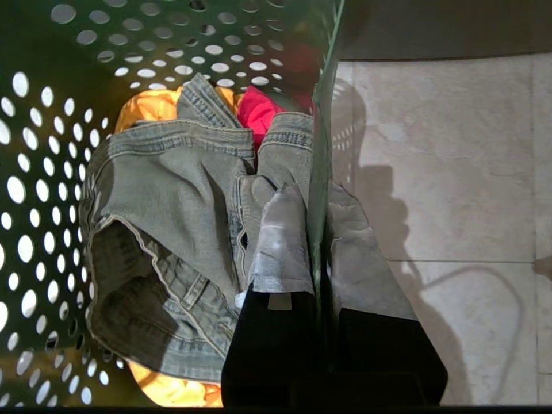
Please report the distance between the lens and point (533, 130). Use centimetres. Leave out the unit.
75.6
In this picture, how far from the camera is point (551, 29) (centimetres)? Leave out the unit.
65.1
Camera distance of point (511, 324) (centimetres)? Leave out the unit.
73.8
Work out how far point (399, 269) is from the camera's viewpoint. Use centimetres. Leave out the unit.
73.0
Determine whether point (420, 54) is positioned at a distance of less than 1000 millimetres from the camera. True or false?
True
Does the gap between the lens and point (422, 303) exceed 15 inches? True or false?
True
